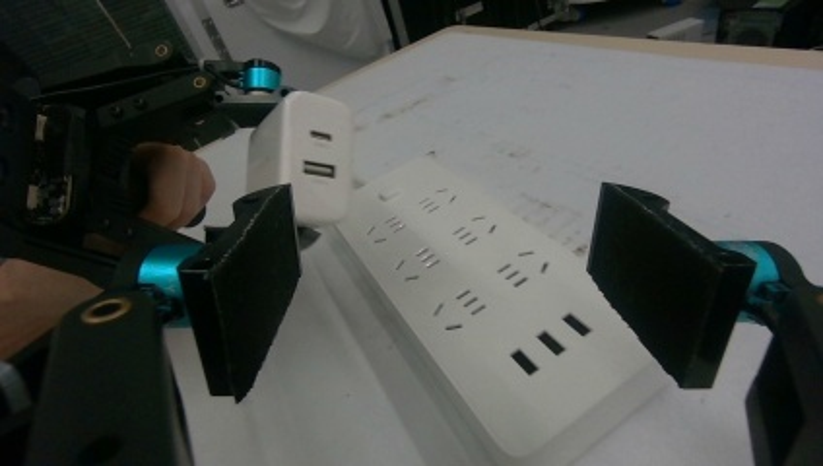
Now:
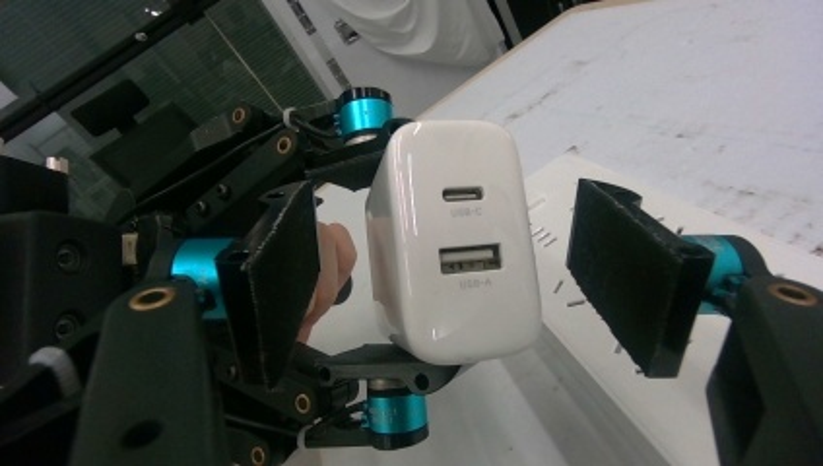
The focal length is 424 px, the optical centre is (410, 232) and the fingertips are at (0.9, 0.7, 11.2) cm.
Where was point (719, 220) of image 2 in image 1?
[523, 224]
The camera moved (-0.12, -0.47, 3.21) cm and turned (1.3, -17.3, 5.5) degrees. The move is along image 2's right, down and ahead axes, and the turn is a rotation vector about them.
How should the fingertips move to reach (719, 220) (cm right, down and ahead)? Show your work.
Same point in image 1: (523, 224)
Lens distortion: too large to triangulate
Depth by eye ≈ 17.4 cm
Right of the camera = (x - centre x) * depth / focal length = (719 - 410) * 17.4 / 424 = 12.7 cm
Down from the camera = (y - centre y) * depth / focal length = (220 - 232) * 17.4 / 424 = -0.5 cm
Offset = (right, down, depth) - fingertips = (12.7, -0.5, 17.4) - (0.9, 0.7, 11.2) = (11.8, -1.2, 6.2) cm
Between the fingers? no
